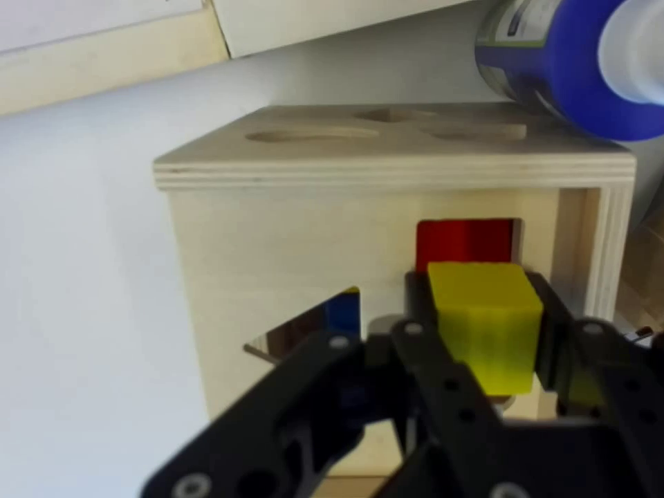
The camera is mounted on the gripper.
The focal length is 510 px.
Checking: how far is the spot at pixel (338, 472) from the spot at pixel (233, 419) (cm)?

11.6 centimeters

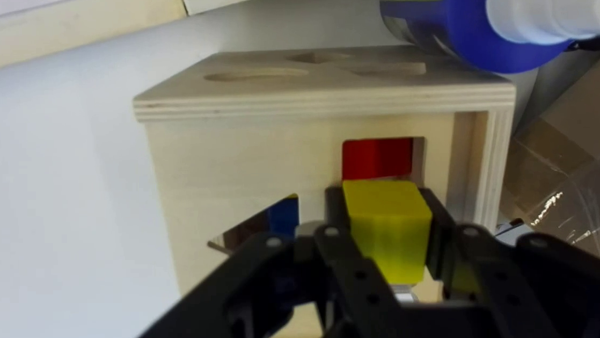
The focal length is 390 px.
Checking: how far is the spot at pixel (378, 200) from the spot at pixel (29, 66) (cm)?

26.7 centimeters

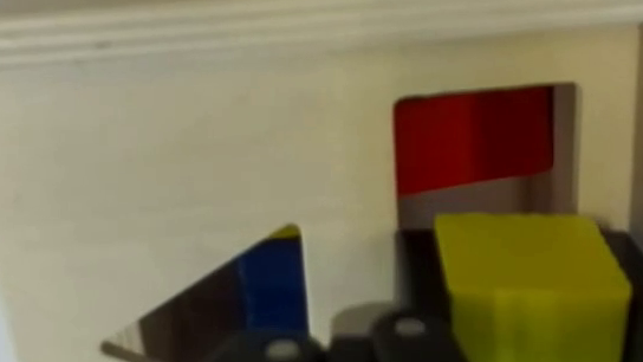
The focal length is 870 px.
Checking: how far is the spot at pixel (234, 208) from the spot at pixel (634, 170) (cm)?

7.7 centimeters

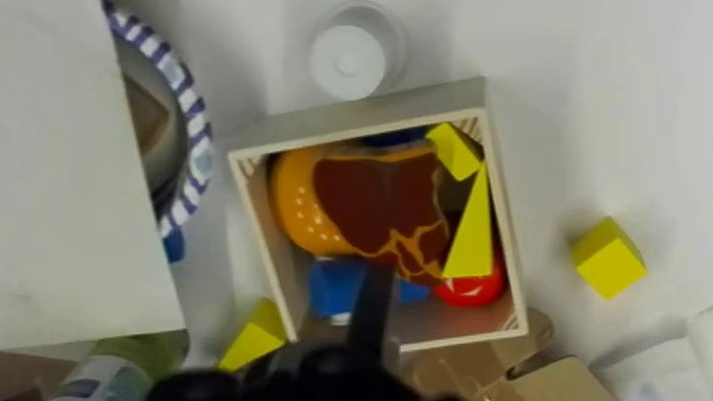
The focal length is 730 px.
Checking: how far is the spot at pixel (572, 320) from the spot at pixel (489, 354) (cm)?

5.9 centimeters

